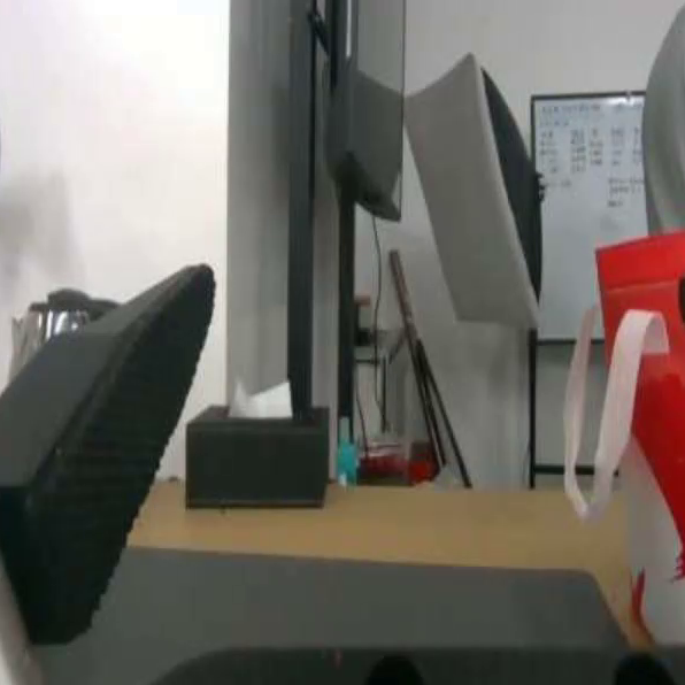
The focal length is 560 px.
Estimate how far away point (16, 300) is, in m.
0.94
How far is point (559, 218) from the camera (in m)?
2.73
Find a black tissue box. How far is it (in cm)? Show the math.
Position in the image: (261, 463)
Edge pixels: (186, 456), (329, 456)
Size in the image = 329 - 186 = 143 px
True size ≈ 20.6 cm
Distance = focal length * true size / size in the image = 560 * 20.6 / 143 = 80.7 cm
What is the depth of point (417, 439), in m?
3.31
